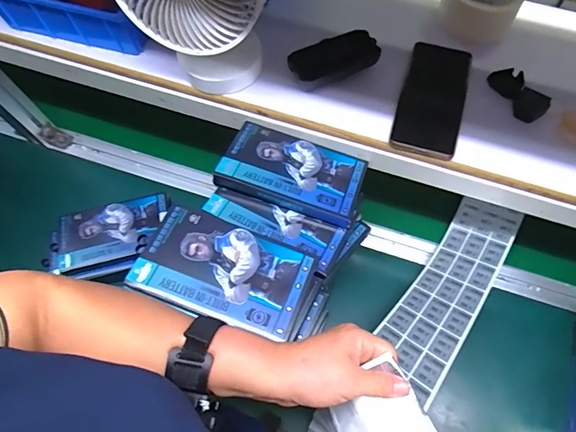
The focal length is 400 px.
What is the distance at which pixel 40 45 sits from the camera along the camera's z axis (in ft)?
1.779

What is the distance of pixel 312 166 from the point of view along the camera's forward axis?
48.1 cm

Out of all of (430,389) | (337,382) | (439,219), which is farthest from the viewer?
(439,219)

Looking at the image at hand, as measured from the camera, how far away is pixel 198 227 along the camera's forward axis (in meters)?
0.418

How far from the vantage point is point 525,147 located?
0.453 meters

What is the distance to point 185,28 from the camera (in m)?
0.404

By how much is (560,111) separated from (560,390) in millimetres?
433

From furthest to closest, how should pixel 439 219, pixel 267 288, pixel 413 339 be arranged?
1. pixel 439 219
2. pixel 413 339
3. pixel 267 288

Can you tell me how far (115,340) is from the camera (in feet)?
1.085

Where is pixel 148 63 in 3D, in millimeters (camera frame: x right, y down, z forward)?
(-174, -192, 520)

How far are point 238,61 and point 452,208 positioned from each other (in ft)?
1.323

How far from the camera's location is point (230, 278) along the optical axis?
0.393m

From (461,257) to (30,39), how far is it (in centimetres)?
66.6

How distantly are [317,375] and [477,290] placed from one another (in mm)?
336

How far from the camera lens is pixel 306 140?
19.61 inches

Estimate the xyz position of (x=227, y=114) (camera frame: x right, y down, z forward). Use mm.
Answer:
(-76, -130, 518)

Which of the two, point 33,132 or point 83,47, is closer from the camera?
point 83,47

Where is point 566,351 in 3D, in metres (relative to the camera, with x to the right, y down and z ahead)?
(0.421, 0.205, 0.569)

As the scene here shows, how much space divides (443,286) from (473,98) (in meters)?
0.264

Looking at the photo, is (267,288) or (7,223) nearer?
(267,288)

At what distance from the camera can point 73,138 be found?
2.450 feet

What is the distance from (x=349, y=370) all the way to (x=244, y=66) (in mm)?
359

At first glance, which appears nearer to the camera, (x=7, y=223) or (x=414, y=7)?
(x=414, y=7)
